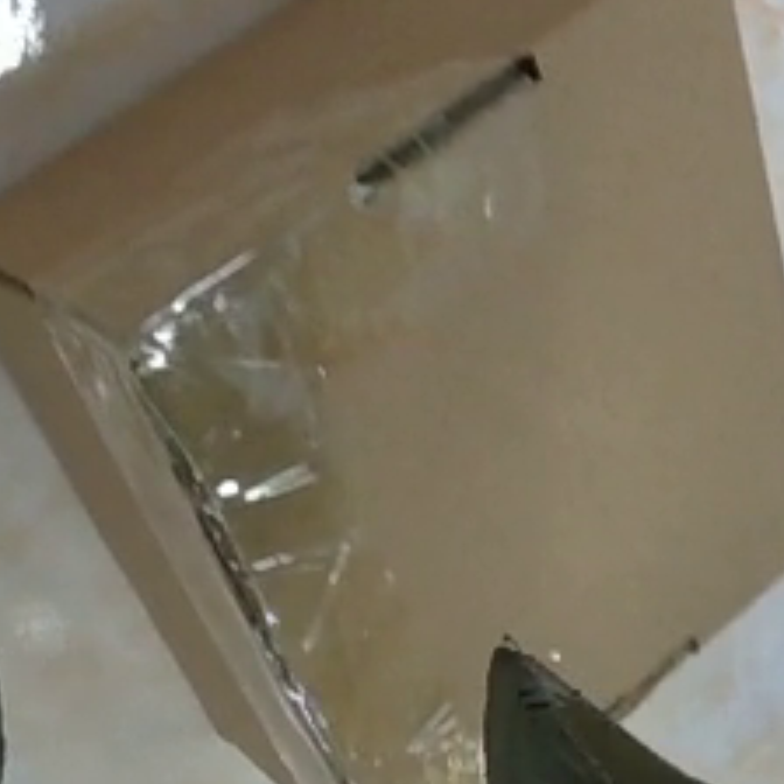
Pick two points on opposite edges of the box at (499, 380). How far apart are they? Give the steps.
True span: about 12.1 cm
Edges: (266, 23), (680, 656)
Apparent span = sqrt((680 - 266)^2 + (656 - 23)^2) = 756 px
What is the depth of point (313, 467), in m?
0.17
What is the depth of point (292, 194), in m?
0.16
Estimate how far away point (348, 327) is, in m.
0.17
